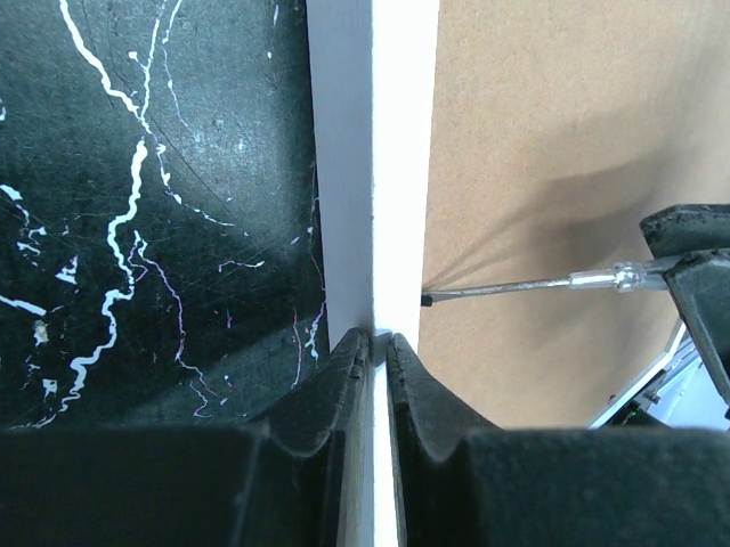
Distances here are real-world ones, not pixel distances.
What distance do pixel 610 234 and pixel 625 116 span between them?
6.4 cm

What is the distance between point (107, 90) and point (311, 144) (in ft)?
0.16

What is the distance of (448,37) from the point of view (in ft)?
0.39

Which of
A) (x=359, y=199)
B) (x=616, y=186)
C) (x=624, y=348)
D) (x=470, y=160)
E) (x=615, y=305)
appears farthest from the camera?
(x=624, y=348)

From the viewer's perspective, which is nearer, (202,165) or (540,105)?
(202,165)

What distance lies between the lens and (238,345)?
5.74 inches

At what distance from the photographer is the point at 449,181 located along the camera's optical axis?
0.475ft

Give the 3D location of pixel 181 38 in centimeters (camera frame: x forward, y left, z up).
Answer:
(10.1, 3.7, 4.7)

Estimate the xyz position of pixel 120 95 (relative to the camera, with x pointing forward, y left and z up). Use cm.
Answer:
(9.9, 4.8, 3.5)

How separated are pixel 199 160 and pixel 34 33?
3.7 cm

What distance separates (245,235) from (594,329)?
0.23 metres

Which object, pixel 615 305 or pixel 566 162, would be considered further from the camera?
pixel 615 305

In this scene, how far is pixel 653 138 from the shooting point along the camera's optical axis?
21.4 centimetres

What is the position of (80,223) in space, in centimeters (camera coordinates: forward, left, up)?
(10.5, 5.9, 1.0)

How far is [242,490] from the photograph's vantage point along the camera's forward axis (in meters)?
0.04

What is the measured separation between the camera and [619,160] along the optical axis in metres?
0.20

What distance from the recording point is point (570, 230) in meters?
0.21

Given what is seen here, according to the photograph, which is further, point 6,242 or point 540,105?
point 540,105

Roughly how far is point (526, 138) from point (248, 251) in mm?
95

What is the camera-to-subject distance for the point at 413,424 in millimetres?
76

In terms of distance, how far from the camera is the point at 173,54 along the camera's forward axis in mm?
101

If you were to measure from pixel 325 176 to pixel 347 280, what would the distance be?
3.0 cm

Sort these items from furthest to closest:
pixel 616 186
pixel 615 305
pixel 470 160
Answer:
1. pixel 615 305
2. pixel 616 186
3. pixel 470 160
